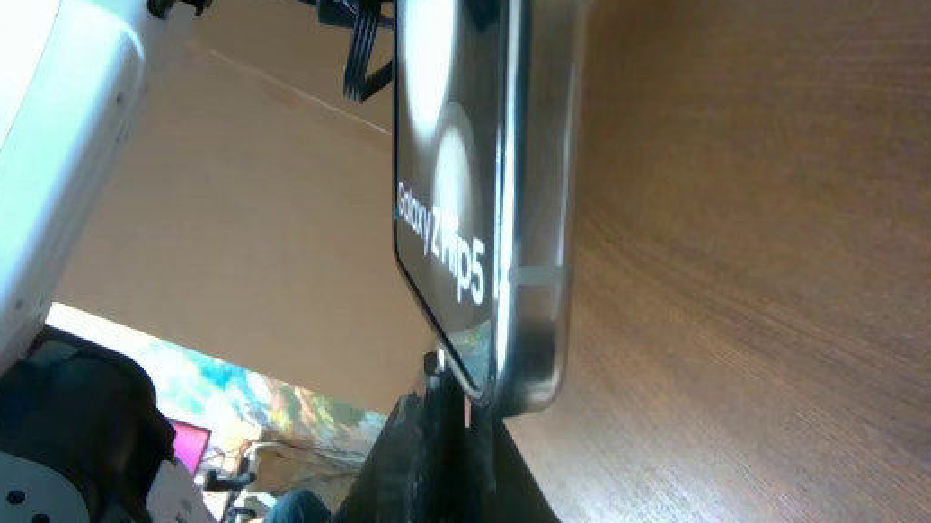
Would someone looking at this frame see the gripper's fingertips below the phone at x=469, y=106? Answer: yes
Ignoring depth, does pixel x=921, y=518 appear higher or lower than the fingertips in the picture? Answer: lower
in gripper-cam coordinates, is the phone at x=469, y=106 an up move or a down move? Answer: up
